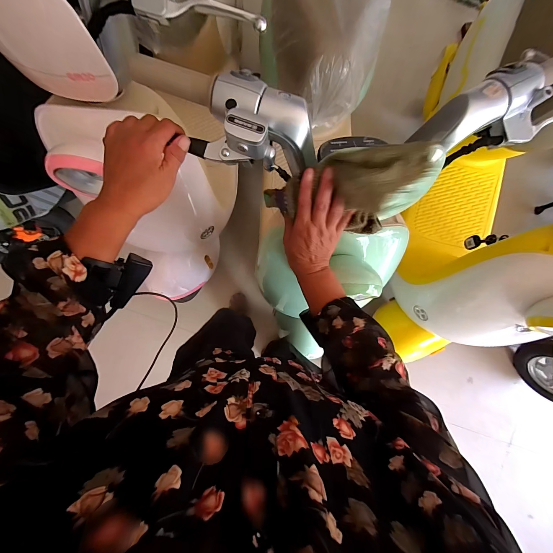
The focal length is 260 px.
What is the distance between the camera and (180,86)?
31.6 cm

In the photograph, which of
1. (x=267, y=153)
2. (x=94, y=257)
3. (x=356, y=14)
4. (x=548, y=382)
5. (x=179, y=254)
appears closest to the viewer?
(x=94, y=257)

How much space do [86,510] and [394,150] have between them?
1.318 feet

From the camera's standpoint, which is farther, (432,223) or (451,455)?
(432,223)

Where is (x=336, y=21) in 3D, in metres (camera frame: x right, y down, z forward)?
(0.138, -0.586, 0.603)

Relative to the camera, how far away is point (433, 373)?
4.911 ft

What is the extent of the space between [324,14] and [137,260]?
2.312 ft

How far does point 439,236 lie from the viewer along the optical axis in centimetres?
106.3

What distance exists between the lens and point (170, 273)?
3.355ft

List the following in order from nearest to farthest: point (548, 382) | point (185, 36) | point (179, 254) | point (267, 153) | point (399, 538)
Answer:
point (399, 538)
point (267, 153)
point (185, 36)
point (179, 254)
point (548, 382)

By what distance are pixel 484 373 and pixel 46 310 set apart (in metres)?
1.845

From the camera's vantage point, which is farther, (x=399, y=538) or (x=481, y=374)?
(x=481, y=374)

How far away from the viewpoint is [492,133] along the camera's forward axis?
14.90 inches

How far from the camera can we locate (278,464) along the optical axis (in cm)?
20.5

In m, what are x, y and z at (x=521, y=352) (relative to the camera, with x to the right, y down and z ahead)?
(1.259, 0.388, 1.349)

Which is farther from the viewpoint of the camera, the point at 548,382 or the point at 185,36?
the point at 548,382

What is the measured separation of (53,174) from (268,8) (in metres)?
0.747

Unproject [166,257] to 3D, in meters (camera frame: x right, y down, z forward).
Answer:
(-0.416, -0.074, 0.997)

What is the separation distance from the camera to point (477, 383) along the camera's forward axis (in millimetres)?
1436

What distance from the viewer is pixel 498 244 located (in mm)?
638

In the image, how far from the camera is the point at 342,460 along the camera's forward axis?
0.216 metres

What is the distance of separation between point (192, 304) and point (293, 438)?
1.074 metres

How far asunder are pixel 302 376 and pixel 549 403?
1753 mm
